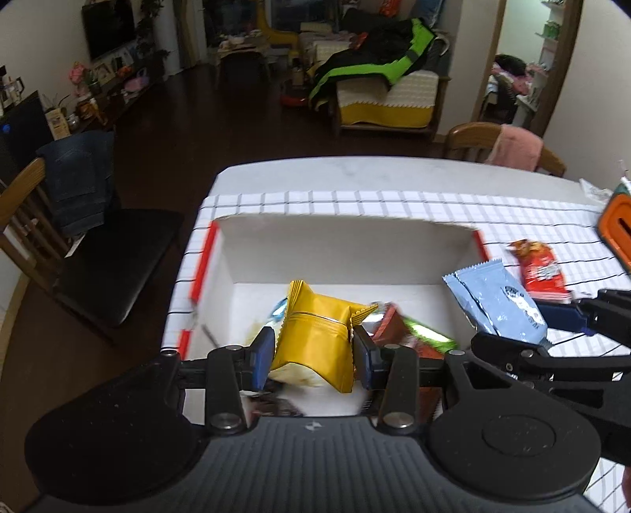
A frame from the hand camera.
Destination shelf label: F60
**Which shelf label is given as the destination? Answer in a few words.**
Shelf F60

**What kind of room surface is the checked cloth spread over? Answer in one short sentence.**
It is spread over a white table.

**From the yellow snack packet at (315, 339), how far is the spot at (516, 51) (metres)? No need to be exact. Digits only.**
4.37

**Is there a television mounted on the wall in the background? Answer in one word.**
Yes

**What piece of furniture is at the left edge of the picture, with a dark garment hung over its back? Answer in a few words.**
A wooden chair

